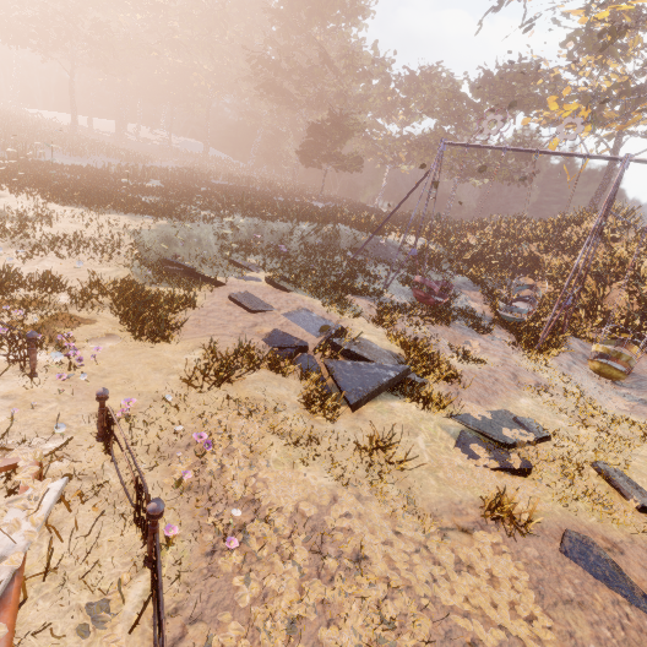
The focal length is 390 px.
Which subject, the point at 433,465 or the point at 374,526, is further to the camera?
the point at 433,465

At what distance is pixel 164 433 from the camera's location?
5544 mm

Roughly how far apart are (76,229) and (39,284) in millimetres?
3946

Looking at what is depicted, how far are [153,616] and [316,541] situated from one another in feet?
5.84

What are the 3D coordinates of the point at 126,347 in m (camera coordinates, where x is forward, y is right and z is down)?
(7.47, -3.85, 0.45)

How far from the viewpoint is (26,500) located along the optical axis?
3342 mm

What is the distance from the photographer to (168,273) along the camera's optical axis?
40.4 feet

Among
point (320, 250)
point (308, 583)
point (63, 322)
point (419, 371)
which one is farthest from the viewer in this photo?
point (320, 250)

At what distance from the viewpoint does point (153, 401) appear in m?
6.08

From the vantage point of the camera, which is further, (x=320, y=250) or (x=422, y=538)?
(x=320, y=250)

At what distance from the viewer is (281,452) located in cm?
571

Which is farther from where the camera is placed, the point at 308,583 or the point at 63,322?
the point at 63,322

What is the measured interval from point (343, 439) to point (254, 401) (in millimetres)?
1631

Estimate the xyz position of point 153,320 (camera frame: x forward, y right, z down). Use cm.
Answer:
(864, -385, -9)

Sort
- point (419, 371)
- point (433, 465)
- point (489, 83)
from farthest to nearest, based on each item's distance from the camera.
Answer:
point (489, 83) → point (419, 371) → point (433, 465)

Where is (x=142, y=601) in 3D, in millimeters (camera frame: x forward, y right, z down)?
(3580, -1621, 2458)

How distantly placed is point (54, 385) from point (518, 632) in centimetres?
674

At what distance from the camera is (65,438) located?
5.07 metres

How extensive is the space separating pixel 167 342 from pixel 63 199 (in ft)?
42.3

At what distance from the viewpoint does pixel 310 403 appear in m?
7.23

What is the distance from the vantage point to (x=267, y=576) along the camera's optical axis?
13.2 feet

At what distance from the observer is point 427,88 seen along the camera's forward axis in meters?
52.9

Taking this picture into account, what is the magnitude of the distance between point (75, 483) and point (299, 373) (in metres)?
4.81
